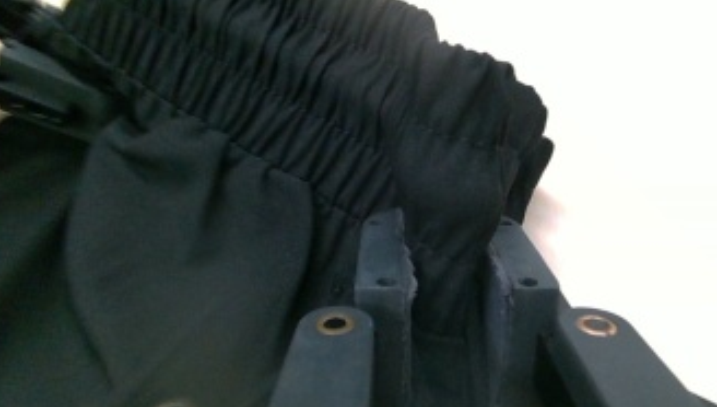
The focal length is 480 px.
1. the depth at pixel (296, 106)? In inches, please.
Around 5.8 inches
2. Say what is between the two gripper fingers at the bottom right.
part of the dark garment
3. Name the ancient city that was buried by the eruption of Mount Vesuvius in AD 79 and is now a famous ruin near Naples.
The city was Pompeii.
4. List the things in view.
dark garment, gripper fingers, white surface
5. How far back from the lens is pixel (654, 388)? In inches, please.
Around 2.1 inches
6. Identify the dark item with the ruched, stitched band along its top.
It is a dark garment with an elastic waistband, such as trousers or shorts.
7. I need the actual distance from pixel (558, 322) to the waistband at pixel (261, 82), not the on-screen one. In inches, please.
Around 4.7 inches
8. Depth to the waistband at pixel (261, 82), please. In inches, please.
Around 6.1 inches
